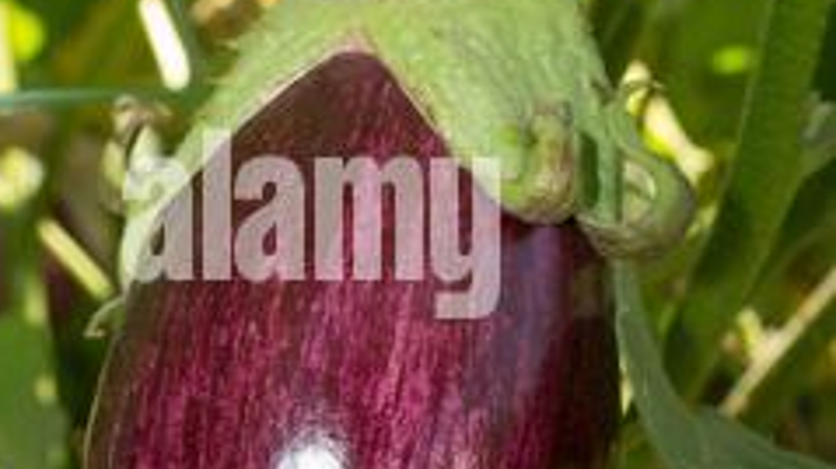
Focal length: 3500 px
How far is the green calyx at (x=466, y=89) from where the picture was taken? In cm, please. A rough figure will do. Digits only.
63
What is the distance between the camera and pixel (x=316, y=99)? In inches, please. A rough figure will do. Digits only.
25
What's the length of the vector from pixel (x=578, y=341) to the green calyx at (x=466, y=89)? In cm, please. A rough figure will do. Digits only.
5
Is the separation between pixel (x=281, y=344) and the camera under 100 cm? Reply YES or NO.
YES
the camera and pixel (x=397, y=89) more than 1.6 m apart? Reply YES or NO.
NO
